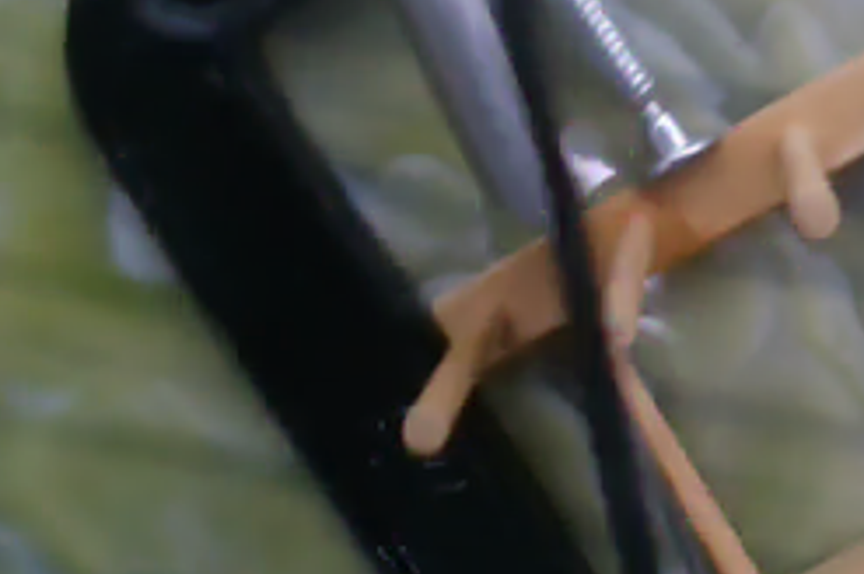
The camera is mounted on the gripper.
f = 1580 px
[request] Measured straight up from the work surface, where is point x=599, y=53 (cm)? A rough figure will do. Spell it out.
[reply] Two centimetres
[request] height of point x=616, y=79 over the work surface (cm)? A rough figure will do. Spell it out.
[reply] Two centimetres
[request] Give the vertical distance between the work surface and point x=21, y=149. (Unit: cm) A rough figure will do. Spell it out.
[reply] Zero centimetres
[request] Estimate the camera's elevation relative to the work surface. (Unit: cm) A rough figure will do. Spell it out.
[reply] Forty centimetres
